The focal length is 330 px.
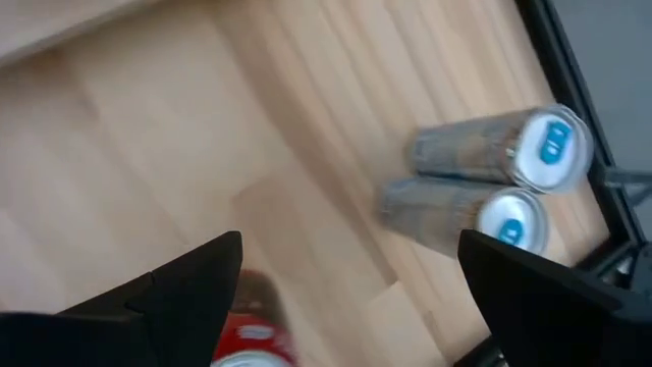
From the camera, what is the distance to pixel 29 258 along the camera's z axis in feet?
0.80

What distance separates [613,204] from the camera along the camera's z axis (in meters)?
0.37

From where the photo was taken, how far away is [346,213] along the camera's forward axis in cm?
30.4

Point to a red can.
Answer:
[245,342]

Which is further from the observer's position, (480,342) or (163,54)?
(480,342)

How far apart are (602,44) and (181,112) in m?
0.46

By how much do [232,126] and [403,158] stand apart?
15.9cm

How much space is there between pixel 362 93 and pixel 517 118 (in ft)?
0.46

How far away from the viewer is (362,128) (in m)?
0.30

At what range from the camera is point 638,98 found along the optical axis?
1.297 ft

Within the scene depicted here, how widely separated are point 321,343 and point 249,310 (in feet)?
0.25

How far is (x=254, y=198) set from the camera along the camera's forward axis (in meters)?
0.28

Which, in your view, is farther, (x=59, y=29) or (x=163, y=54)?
(x=163, y=54)

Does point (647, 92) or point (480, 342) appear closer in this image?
point (480, 342)

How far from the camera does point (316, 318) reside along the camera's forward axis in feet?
0.99

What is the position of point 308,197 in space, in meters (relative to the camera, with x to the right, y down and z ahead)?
(-0.015, 0.011, 0.294)

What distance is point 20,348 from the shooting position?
0.04 metres

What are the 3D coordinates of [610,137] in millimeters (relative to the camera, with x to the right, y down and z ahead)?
(332, -56, 379)
